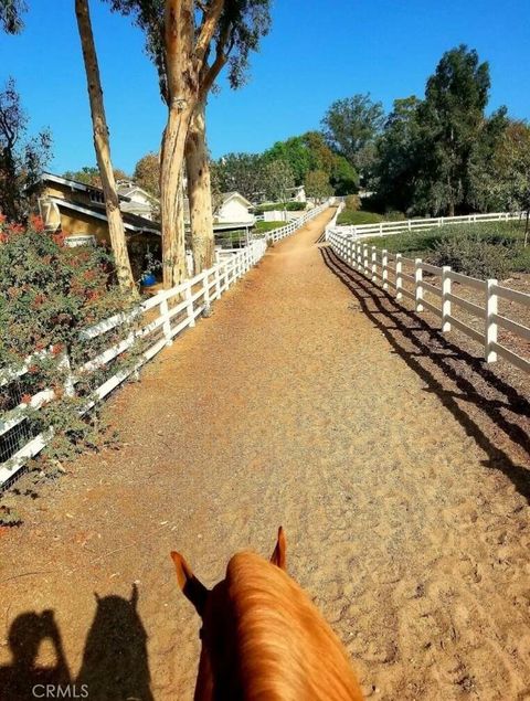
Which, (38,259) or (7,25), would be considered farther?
(7,25)

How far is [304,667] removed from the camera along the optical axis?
119 cm

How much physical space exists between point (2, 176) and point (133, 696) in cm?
2454

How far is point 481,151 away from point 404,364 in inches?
1876

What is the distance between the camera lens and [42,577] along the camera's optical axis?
372 cm

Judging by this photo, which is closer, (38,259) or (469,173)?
(38,259)

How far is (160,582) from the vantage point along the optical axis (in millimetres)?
3689

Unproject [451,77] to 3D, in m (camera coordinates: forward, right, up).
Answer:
(49.44, 17.38, 25.48)

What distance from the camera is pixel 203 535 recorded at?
4.23 m

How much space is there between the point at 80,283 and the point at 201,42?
10.3 metres

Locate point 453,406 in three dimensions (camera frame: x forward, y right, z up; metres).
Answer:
(6.18, 2.20, -0.66)

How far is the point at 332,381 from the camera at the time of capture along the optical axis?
7820mm

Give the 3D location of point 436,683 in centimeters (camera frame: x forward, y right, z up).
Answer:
(274, 89, -173)

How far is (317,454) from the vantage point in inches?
217

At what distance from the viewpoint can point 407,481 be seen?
473cm

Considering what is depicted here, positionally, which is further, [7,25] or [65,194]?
[65,194]

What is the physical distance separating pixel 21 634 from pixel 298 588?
8.31ft

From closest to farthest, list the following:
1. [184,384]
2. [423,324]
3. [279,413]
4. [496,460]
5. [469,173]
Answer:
[496,460], [279,413], [184,384], [423,324], [469,173]

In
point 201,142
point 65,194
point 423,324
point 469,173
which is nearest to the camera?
point 423,324

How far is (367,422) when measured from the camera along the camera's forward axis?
6188 millimetres

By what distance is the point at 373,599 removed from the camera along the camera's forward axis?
336 cm

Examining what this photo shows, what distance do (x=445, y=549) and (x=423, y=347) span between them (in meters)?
5.45

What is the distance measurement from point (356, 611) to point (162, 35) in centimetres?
1847
